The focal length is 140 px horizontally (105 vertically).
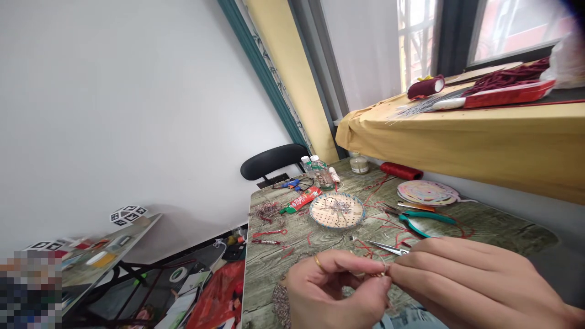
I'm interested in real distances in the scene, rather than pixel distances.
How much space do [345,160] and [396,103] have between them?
1.361ft

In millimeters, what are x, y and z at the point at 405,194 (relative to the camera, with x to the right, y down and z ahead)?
(375, 129, 479)

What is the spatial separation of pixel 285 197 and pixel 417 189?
51.1cm

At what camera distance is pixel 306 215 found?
54.7 centimetres

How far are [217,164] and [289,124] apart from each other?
2.111 feet

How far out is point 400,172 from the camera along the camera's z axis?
559mm

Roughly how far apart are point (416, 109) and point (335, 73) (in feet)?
1.147

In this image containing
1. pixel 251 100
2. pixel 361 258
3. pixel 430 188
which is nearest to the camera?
pixel 361 258

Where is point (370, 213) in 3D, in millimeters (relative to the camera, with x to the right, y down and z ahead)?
(251, 208, 467)

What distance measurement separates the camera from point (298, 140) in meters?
0.948

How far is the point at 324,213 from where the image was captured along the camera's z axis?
1.696 feet

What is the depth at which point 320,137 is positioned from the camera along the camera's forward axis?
2.493 ft

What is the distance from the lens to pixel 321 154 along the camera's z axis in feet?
2.722

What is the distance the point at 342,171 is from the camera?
30.12 inches

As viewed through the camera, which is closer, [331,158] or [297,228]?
[297,228]

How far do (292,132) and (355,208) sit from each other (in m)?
0.678

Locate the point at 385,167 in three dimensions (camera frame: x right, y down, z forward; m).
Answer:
(0.390, 0.014, 0.607)

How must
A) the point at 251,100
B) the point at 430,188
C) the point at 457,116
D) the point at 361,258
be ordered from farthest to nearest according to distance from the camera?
the point at 251,100 → the point at 430,188 → the point at 457,116 → the point at 361,258

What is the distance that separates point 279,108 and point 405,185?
2.554ft

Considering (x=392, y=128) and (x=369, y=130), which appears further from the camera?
(x=369, y=130)

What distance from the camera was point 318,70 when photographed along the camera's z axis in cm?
64.4

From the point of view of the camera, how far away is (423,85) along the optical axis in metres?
0.516

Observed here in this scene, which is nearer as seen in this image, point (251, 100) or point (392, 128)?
point (392, 128)
